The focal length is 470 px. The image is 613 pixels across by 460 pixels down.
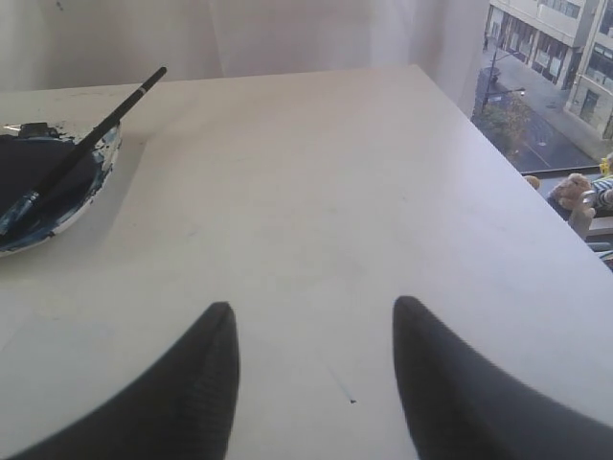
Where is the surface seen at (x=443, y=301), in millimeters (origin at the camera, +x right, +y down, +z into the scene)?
(97, 65, 333)

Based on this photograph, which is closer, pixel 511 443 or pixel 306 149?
pixel 511 443

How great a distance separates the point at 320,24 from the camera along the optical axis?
73.9 centimetres

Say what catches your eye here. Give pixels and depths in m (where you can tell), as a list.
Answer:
- brush (87, 145): 0.480 m
- street (540, 90)

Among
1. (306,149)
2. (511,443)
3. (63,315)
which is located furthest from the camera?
(306,149)

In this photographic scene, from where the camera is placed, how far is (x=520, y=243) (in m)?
0.383

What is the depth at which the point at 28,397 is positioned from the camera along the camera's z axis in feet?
0.916

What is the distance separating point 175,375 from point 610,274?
1.202ft

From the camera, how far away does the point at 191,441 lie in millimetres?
66

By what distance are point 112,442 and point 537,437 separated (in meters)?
0.056

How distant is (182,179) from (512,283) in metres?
0.315

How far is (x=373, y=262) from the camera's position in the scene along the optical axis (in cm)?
36.8

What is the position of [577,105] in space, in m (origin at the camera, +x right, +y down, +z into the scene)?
(1.323, -0.502, 2.320)

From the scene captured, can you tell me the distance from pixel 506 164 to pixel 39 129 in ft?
1.693

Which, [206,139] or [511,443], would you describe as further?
[206,139]

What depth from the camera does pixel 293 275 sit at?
0.357 metres

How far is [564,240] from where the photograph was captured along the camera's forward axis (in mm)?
385

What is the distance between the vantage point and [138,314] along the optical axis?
0.330 metres
